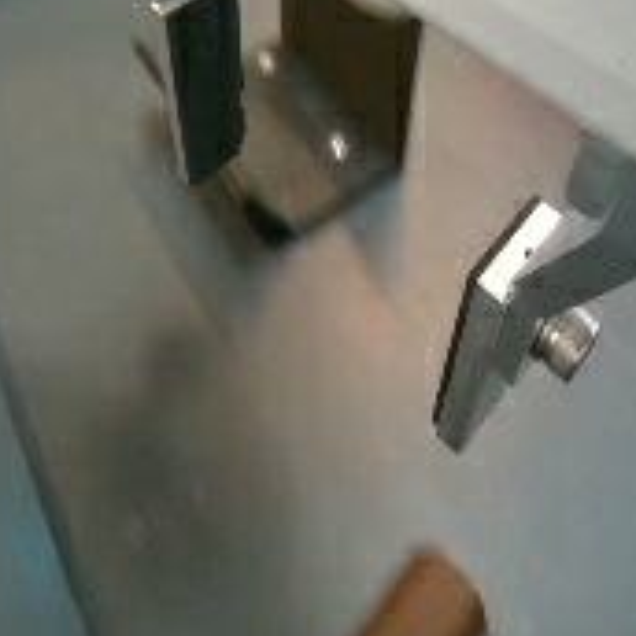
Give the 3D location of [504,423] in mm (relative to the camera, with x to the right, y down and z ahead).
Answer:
(82, 35, 255)

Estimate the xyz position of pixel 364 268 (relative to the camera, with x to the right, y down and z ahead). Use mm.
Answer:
(23, -19, 299)

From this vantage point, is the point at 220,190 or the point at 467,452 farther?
the point at 220,190

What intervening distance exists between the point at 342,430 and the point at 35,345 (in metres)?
0.149

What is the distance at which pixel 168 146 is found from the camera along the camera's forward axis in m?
0.343

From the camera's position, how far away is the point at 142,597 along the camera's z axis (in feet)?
0.693

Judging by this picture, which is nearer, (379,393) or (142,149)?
(379,393)

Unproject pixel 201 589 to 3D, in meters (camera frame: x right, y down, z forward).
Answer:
(-0.044, 0.078, 0.213)

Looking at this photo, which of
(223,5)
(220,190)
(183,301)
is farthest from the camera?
(220,190)

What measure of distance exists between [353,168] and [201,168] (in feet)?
0.487

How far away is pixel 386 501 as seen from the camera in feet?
0.771

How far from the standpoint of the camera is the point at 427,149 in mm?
349

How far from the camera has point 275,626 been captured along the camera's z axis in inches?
8.17

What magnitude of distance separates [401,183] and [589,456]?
0.490 feet

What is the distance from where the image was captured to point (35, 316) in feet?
0.911

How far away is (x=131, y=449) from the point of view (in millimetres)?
243

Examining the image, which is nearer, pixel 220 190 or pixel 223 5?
pixel 223 5

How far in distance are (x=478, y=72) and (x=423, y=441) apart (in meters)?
0.222

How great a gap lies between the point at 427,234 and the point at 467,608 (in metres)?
0.166

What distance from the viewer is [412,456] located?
24.6 cm

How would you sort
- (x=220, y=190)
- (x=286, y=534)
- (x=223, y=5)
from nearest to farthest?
(x=223, y=5), (x=286, y=534), (x=220, y=190)

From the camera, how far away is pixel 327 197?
31.5 centimetres

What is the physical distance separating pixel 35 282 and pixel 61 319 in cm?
2.6
